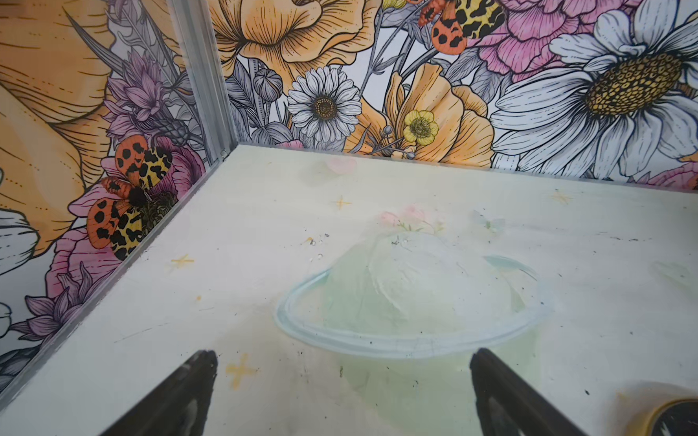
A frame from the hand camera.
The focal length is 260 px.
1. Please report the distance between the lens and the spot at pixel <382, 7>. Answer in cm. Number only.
36.4
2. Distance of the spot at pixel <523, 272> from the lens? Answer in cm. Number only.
29.3
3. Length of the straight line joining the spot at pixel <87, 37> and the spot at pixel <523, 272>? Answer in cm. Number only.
50.5
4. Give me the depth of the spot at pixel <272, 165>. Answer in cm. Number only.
42.2
